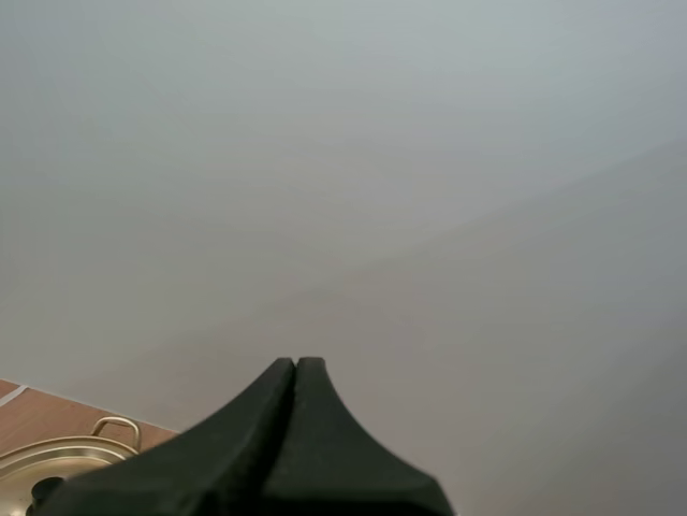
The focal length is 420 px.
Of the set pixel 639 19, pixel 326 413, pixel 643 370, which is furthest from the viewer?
pixel 643 370

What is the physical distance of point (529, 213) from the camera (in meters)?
0.424

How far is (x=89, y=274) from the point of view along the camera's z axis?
1.689ft

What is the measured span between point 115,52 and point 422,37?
317 mm

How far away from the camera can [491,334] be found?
466 mm

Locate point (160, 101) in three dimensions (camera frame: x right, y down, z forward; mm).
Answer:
(-198, -171, 441)

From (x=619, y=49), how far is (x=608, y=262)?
0.661ft

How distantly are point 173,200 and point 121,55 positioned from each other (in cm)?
15.7

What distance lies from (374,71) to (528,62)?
14.4 cm

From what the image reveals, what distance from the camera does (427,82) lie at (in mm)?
400

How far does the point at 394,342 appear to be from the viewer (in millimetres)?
484

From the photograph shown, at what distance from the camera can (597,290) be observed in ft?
1.434

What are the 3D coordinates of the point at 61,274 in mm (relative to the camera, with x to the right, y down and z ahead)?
(-360, 16, 521)

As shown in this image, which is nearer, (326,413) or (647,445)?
(326,413)

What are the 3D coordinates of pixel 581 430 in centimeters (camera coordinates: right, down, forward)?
(27.6, 19.8, 48.4)

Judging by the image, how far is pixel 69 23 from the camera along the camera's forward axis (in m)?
0.430

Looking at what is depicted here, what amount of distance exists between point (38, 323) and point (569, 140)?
0.673 m

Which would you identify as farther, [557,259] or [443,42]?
[557,259]

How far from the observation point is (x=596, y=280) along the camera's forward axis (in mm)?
434

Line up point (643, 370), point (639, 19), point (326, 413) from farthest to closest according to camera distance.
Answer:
point (643, 370)
point (639, 19)
point (326, 413)

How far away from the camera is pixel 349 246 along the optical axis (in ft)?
1.506

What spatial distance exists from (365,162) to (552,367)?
12.15 inches

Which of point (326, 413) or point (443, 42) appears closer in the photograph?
point (326, 413)
